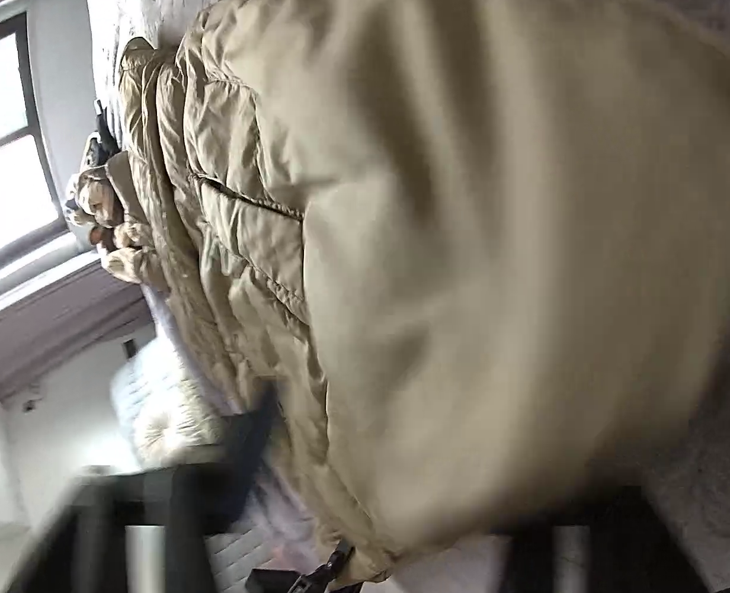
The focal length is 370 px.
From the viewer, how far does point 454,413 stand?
0.303 feet

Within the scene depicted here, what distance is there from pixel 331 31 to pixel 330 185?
43mm

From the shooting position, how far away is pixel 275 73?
90 mm

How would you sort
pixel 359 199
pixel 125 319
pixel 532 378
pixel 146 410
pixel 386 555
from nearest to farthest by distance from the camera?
1. pixel 532 378
2. pixel 359 199
3. pixel 386 555
4. pixel 146 410
5. pixel 125 319

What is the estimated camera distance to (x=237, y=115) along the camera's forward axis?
0.145m

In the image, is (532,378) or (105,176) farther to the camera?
(105,176)

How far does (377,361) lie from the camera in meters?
0.112

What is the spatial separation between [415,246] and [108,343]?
2.614 m

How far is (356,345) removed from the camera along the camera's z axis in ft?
0.381

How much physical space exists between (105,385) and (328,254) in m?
2.380

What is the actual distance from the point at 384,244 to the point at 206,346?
0.502 m

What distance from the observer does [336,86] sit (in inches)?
2.97

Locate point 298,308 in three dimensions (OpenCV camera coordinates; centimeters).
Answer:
(-2.9, 0.5, 16.2)

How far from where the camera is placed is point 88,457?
1.415 m

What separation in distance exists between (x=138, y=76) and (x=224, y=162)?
207 mm

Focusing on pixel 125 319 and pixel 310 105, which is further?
pixel 125 319

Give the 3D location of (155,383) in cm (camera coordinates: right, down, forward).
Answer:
(-107.5, 44.9, 163.0)

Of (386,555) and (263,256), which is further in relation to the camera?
(386,555)

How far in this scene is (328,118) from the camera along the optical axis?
8.2 centimetres

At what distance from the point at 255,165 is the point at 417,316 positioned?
104 mm

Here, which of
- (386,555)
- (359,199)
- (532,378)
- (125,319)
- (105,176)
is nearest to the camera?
(532,378)

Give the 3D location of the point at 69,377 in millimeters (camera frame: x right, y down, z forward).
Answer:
(-1866, 516, 1724)

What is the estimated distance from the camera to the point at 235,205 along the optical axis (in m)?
0.182
